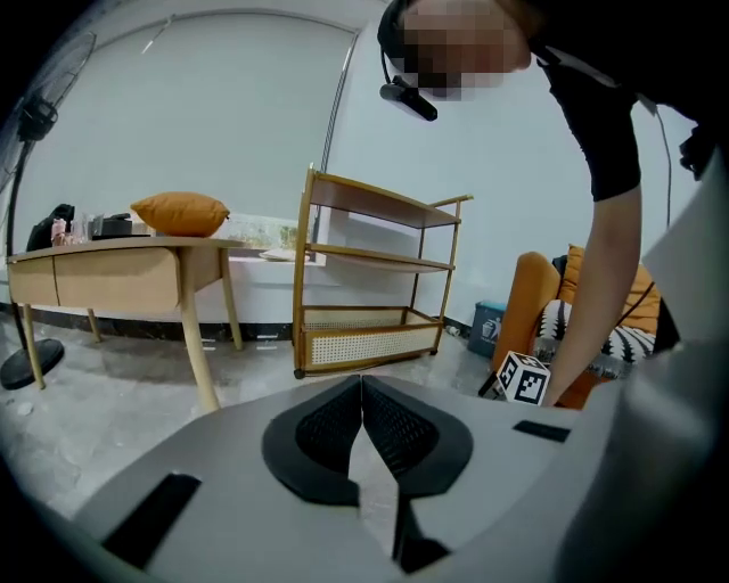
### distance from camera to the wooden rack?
Around 93.8 cm

